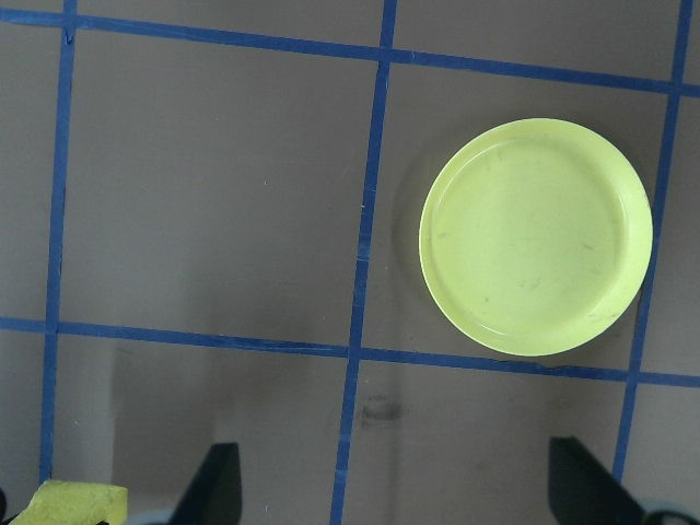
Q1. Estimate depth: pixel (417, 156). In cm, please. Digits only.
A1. 39.9

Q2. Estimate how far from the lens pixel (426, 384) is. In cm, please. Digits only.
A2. 41.8

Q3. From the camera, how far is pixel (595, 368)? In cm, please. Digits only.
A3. 42.2

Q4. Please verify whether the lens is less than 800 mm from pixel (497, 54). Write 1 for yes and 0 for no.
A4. 1

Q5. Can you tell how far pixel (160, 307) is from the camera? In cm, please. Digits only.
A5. 40.4

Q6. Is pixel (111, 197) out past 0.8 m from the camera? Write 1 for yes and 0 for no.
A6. 0

